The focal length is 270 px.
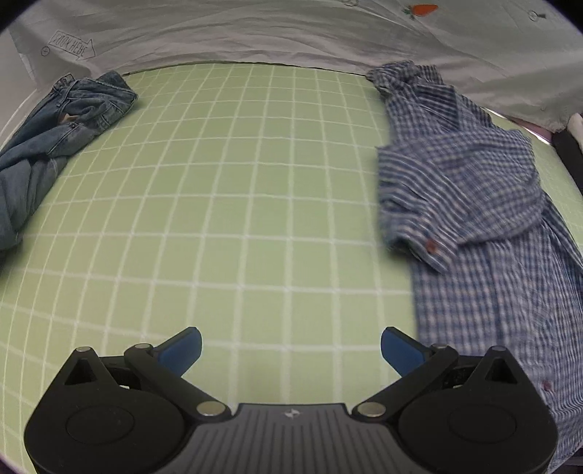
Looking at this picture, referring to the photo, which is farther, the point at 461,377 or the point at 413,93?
the point at 413,93

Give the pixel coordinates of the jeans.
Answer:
(61, 127)

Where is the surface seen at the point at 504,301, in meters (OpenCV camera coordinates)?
(0.204, 0.039, 0.195)

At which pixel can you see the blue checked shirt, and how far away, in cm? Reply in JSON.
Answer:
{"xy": [484, 204], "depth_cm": 24.0}

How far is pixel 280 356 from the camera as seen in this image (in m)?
0.19

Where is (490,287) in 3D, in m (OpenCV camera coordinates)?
(0.195, 0.026, 0.208)

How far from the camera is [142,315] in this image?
0.20 m

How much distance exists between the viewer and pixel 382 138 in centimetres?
32.4

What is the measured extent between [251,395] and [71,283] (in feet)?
0.67

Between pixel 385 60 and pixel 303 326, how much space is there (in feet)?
1.75

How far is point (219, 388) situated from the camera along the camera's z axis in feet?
0.59

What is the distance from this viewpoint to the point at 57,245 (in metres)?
0.22

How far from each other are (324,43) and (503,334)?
54.7 cm

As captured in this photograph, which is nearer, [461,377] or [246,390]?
[461,377]

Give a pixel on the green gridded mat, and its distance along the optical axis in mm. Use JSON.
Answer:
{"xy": [233, 190], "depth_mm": 262}

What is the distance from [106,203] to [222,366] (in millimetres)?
217

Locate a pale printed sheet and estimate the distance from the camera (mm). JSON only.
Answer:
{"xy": [254, 32], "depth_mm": 387}

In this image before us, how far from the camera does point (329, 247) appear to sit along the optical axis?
0.24 m

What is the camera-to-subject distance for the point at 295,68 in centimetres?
41.4

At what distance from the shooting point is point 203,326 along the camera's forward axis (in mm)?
200

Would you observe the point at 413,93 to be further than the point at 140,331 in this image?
Yes
